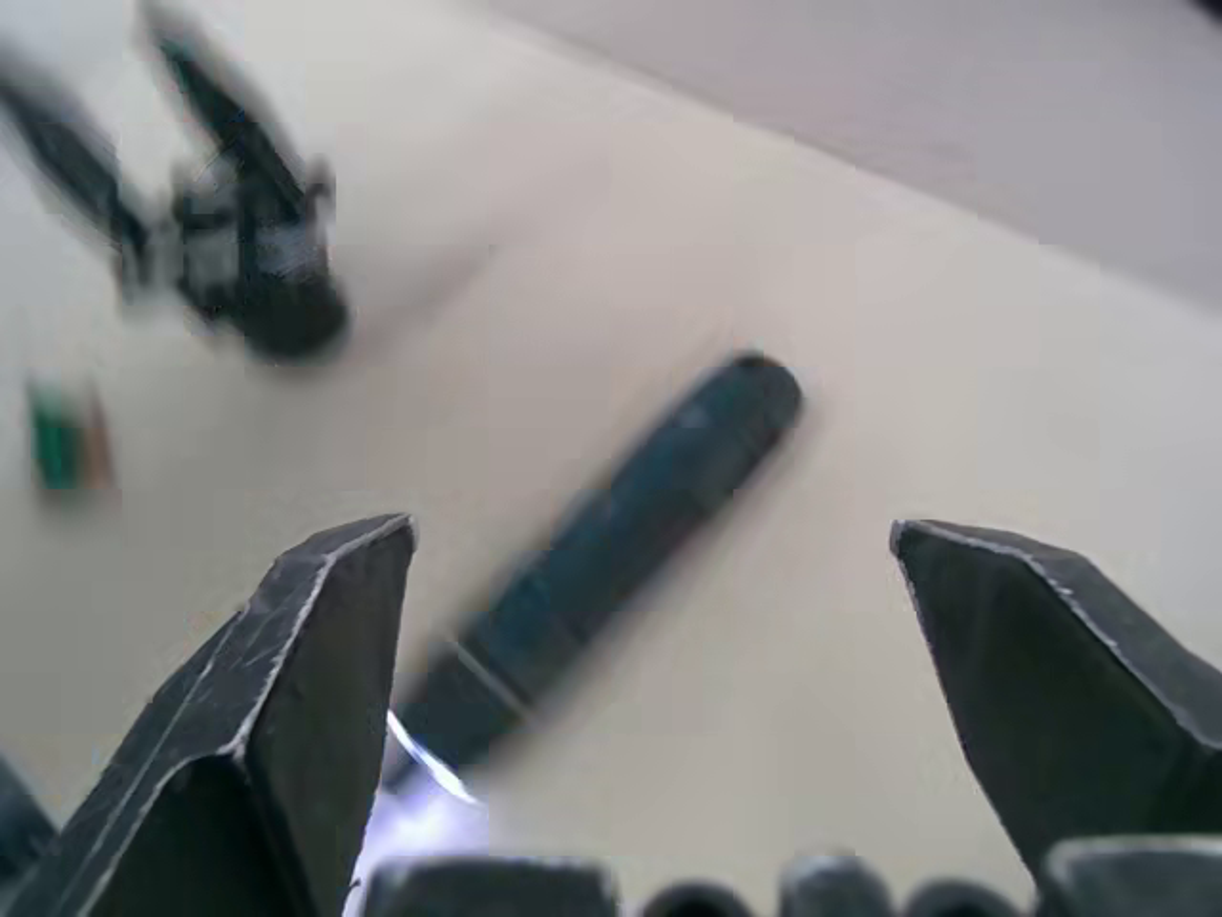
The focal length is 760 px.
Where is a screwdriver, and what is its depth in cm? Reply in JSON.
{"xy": [611, 526], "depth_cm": 23.4}
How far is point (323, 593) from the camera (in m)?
0.07
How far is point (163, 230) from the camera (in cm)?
23.9
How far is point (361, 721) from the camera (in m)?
0.08
